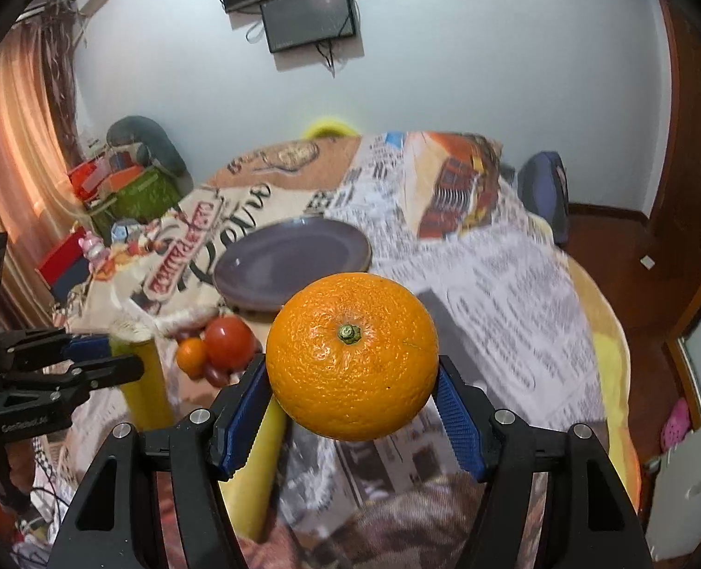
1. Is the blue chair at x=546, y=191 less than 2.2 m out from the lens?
Yes.
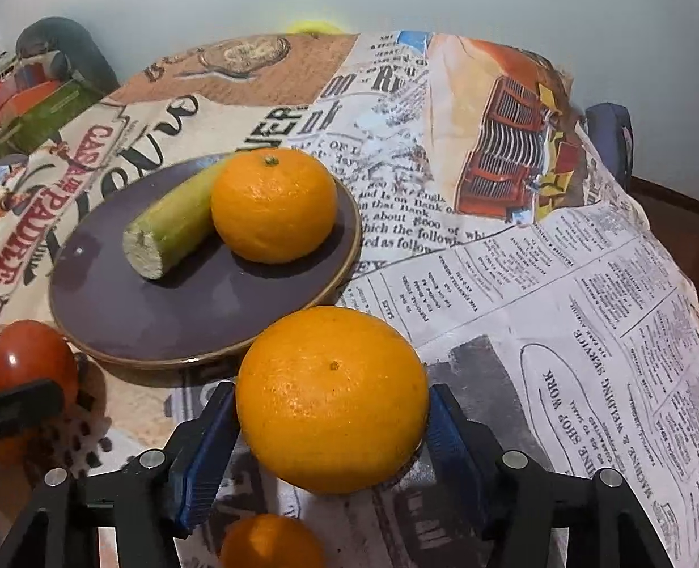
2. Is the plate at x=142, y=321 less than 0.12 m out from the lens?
No.
